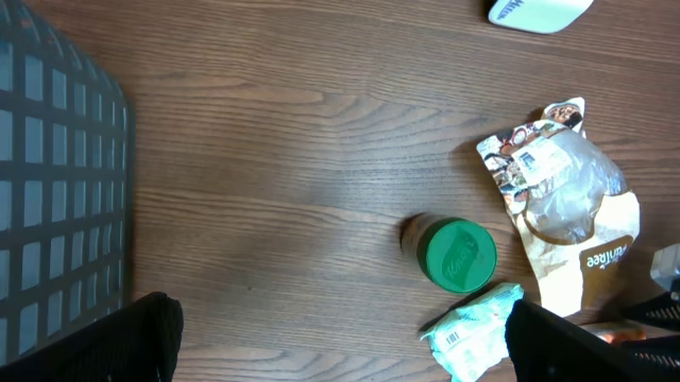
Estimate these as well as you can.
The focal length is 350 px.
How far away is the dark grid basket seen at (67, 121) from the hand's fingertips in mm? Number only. 232
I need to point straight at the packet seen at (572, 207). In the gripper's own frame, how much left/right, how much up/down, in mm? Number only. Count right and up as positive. (+242, -100)
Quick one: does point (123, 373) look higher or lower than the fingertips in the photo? lower
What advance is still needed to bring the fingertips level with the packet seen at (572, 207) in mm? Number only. 245
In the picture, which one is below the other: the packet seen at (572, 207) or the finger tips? the finger tips
